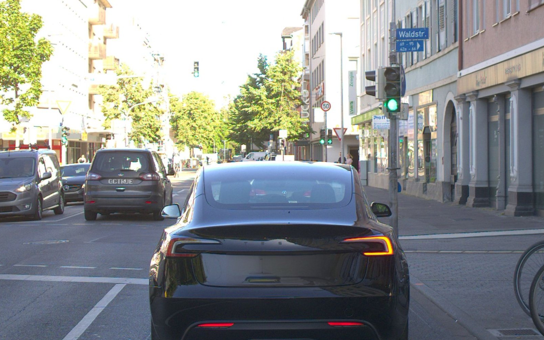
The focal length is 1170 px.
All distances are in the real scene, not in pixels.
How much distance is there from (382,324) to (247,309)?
33.8 inches

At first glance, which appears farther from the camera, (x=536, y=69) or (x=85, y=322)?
(x=536, y=69)

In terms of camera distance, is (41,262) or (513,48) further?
(513,48)

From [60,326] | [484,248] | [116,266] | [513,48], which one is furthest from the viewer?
[513,48]

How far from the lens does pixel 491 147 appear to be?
3261 centimetres

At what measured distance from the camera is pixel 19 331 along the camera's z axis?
1003 cm

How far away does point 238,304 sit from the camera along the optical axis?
742 cm

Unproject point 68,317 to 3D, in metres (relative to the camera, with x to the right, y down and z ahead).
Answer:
(-1.89, 1.37, 10.91)

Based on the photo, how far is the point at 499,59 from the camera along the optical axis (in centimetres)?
3093

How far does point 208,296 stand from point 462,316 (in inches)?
158

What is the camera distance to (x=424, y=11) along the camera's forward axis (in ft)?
144

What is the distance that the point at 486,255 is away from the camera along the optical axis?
17.5 m

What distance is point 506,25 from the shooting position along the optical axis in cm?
3033

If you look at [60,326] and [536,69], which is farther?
[536,69]

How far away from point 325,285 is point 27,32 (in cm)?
4260

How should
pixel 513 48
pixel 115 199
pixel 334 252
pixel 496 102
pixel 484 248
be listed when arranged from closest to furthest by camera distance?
pixel 334 252
pixel 484 248
pixel 115 199
pixel 513 48
pixel 496 102

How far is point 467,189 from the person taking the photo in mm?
34785

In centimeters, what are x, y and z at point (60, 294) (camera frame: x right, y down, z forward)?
(-227, 133, 1262)

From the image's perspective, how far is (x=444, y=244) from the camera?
65.2 feet

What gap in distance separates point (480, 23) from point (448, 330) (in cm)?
2477

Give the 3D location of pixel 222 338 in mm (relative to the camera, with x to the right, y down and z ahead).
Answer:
(-317, 1072, 7510)

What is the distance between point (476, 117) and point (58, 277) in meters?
22.0

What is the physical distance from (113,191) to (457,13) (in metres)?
15.6
